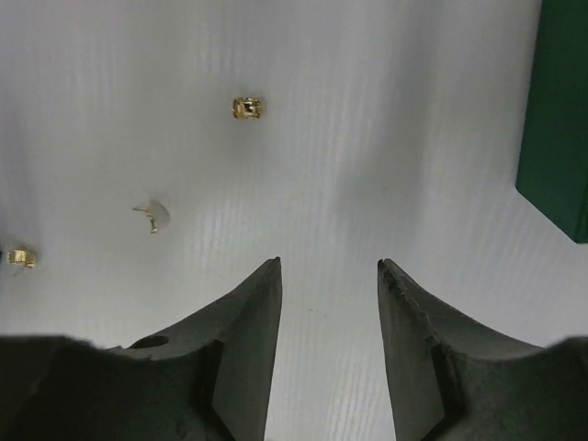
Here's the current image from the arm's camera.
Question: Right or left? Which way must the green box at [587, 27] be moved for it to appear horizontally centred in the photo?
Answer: left

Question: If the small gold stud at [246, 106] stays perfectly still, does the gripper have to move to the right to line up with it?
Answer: no

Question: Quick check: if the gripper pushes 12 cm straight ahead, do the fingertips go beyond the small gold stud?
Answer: yes

